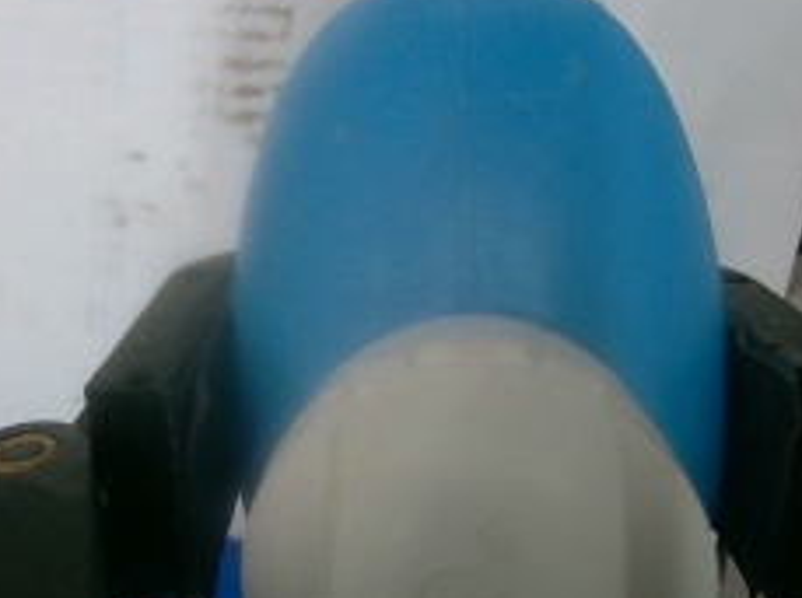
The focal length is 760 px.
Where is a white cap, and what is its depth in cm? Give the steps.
Position in the image: (485, 557)
Edge pixels: (253, 510), (702, 510)
Apparent span = 702 - 253 = 449 px
Actual span ≈ 3.9 cm
Distance from the camera = focal length · actual span / apparent span = 760 · 3.9 / 449 = 6.6 cm
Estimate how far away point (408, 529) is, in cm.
6.1
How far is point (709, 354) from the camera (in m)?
0.085
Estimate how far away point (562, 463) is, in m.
0.062
